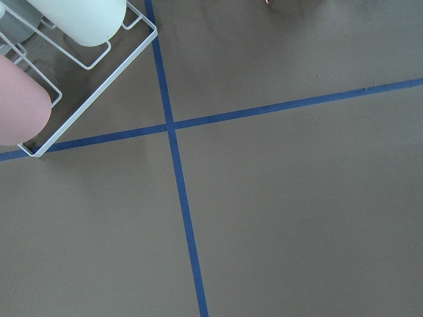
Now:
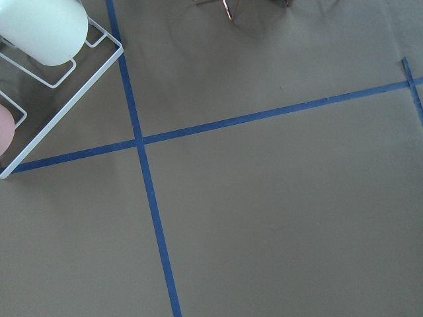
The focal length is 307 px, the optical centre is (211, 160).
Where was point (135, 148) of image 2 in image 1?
[166, 132]
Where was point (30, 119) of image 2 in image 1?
[65, 99]
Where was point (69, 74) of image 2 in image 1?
[104, 57]
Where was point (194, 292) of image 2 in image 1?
[219, 279]
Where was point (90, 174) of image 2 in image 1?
[121, 156]
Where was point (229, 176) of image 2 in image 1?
[259, 164]
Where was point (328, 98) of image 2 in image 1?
[367, 89]
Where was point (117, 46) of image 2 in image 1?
[152, 29]
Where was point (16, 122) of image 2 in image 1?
[52, 102]
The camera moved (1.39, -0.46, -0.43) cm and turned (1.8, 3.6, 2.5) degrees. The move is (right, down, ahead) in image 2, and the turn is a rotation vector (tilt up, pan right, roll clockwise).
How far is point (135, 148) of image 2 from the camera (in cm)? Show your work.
Same point in image 1: (166, 132)
Lens distortion: small
Without the rotation = (166, 132) rotated by (-1.8, -3.6, -2.5) degrees = (145, 144)
Disparity in x = 145 - 135 = 10 px
Pixels from centre = 145 - 211 = -66 px
Depth = (focal length · move right - pixels from centre · move ahead) / disparity = (307 · 1.39 - (-66) · (-0.43)) / 10 = (426.73 - 28.38) / 10 = 398.35 / 10 = 39.8 cm
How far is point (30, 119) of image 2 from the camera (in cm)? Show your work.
Same point in image 1: (65, 99)
Lens distortion: small
Without the rotation = (65, 99) rotated by (-1.8, -3.6, -2.5) degrees = (39, 114)
Disparity in x = 39 - 30 = 9 px, too small to triangulate
Estimated depth ≈ 38.8 cm
